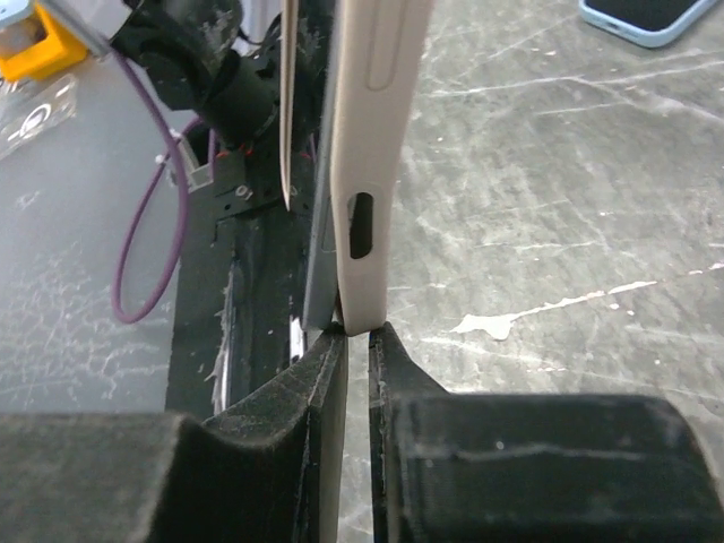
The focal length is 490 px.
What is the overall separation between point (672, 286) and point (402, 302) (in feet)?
0.512

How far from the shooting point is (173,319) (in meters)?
0.403

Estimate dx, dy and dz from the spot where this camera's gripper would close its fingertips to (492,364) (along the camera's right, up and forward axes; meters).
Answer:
(0.075, -0.036, 0.131)

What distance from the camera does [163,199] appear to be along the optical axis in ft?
1.559

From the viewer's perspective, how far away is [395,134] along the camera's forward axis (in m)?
0.086

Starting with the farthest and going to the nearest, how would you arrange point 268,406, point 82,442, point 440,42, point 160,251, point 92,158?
1. point 92,158
2. point 160,251
3. point 440,42
4. point 268,406
5. point 82,442

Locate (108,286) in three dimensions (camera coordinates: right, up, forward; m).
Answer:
(-0.233, -0.014, 0.458)

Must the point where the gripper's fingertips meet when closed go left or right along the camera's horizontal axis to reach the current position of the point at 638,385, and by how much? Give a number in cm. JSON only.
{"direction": "right", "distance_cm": 14.1}

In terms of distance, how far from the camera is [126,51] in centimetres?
34.8

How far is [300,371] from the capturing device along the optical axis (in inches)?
3.95

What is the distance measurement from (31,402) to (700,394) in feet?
1.648

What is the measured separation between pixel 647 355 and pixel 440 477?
26.2cm

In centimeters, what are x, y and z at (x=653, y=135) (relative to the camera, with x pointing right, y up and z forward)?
(18.1, 8.4, 29.5)

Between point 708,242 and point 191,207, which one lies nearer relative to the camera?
point 708,242

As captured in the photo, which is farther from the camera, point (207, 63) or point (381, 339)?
point (207, 63)

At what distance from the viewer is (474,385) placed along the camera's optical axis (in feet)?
0.919

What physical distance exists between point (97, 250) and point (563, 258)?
429mm

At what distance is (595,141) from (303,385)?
290mm

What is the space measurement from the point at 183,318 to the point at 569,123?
321 mm

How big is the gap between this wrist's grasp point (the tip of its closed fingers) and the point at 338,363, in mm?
40

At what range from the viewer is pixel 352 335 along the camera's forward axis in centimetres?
12.7

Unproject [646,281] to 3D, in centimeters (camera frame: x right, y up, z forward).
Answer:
(15.7, -0.5, 26.3)

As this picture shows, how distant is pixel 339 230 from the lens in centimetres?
10.1

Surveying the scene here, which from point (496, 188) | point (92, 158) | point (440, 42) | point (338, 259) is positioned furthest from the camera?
point (92, 158)

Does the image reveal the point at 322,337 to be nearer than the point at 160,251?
Yes

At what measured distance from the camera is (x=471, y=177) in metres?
0.340

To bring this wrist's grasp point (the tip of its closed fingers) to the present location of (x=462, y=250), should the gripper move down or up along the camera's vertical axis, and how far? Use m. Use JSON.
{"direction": "up", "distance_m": 0.032}
